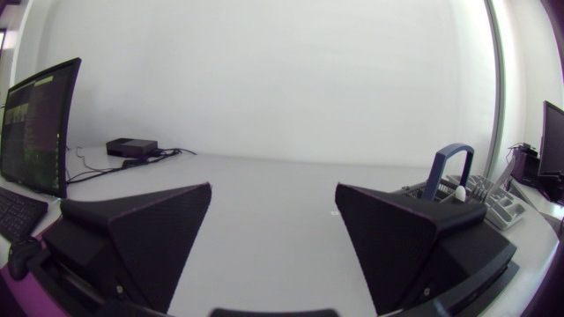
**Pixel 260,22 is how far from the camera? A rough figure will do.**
Looks like 70 centimeters.

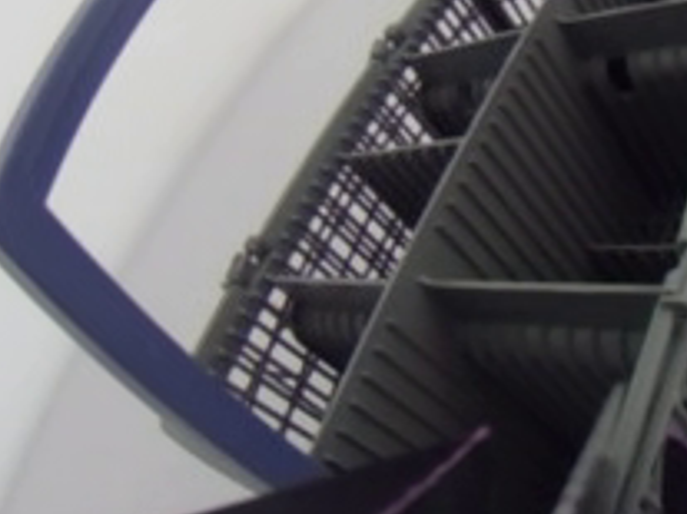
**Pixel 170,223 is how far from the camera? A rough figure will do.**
Looks like 66 centimeters.

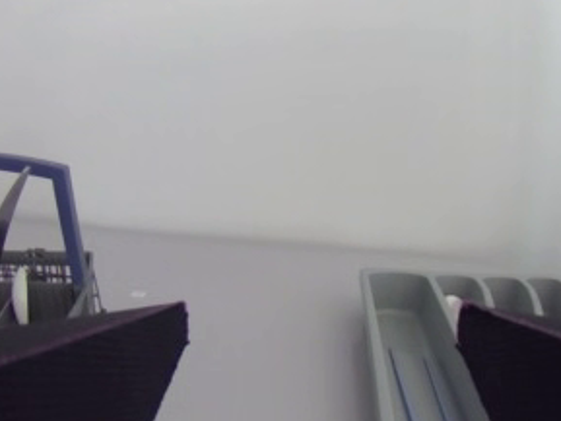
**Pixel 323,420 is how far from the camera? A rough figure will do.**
Looks like 34 centimeters.

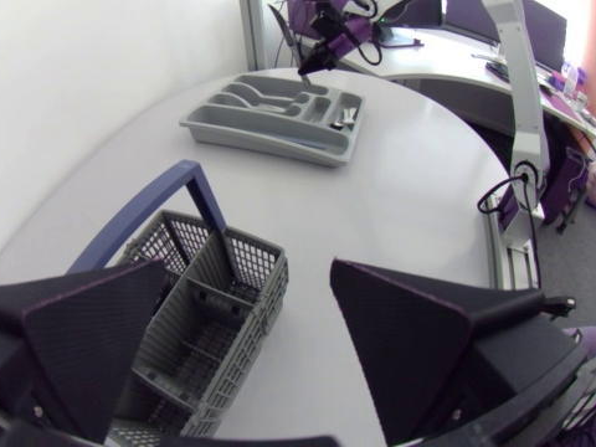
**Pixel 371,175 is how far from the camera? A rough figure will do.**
Looks like 50 centimeters.

